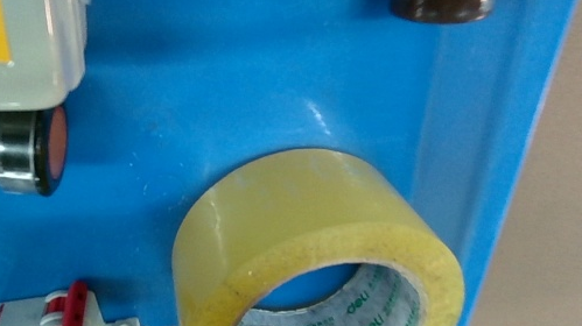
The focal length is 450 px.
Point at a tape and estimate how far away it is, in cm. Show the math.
Location: (293, 213)
Opposite edges: (178, 299), (456, 260)
Size in the image = sqrt((456 - 178)^2 + (299 - 260)^2) = 281 px
Real size: about 9.4 cm
Distance = focal length * real size / size in the image = 450 * 9.4 / 281 = 15.1 cm
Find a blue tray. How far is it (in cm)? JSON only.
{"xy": [246, 40], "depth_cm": 15.2}
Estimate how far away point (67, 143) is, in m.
0.156
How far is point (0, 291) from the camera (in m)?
0.200
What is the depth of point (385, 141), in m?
0.185
